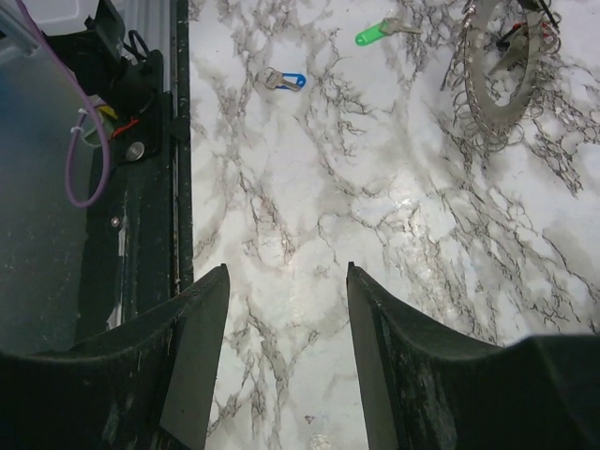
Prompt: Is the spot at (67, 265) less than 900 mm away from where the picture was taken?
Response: Yes

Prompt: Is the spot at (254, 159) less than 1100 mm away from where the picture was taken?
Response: Yes

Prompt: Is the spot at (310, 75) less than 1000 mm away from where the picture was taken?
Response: Yes

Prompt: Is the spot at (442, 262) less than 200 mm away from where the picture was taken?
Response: No

